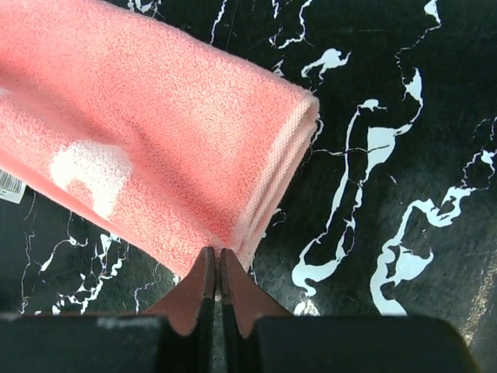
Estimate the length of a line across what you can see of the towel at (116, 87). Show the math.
Real size ≈ 10.7 cm
Opposite edges: (60, 203), (151, 19)
Size in pixels = √((151 - 60)² + (203 - 19)²) = 205 px
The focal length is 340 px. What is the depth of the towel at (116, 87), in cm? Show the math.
Depth = focal length · real size / size in pixels = 340 · 10.7 / 205 = 17.7 cm
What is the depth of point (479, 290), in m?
0.16
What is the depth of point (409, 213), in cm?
16.6
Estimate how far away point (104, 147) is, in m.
0.16
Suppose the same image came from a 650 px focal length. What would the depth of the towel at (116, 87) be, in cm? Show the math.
Depth = focal length · real size / size in pixels = 650 · 10.7 / 205 = 33.9 cm
